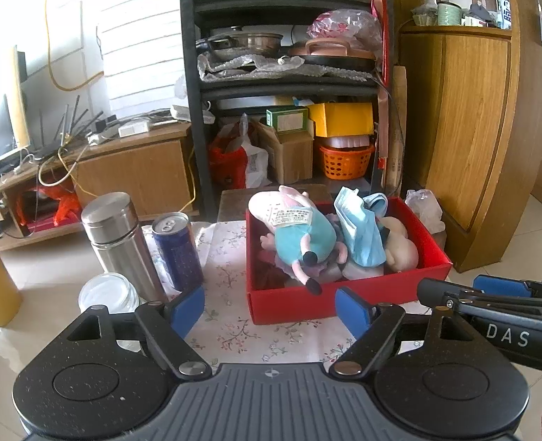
Q1. Point to a can, then give the depth in m. (Use N/A if it's out of view.)
A1. (177, 253), 0.34 meters

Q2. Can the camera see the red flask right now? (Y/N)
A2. N

Q3. how far between pixel (333, 238) and the flask @ (119, 242)
(Unit: m) No need to be exact. Number only. (Use N/A if it's out of view.)
A3. 0.25

